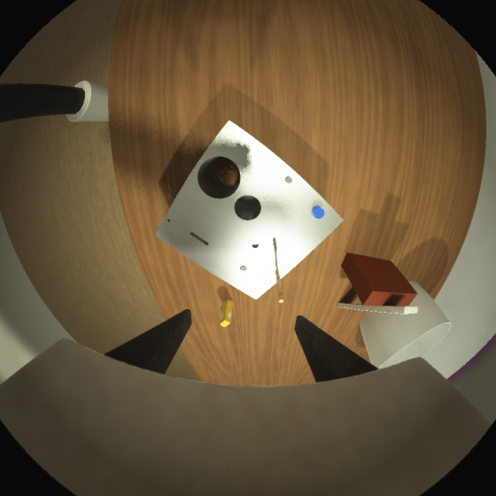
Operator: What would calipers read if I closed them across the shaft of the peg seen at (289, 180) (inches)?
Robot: 0.3in.
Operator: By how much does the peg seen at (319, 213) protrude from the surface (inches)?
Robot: 0.4in.
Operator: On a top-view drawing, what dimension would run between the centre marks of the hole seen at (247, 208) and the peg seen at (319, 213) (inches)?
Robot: 3.5in.
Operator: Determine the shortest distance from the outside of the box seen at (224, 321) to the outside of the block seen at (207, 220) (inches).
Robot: 4.0in.
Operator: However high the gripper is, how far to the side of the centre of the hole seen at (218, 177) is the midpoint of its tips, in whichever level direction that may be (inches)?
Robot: 2.8in.
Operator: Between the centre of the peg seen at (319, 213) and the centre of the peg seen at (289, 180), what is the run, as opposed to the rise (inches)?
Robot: 2.2in.
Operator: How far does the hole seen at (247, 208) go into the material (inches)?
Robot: 2.6in.
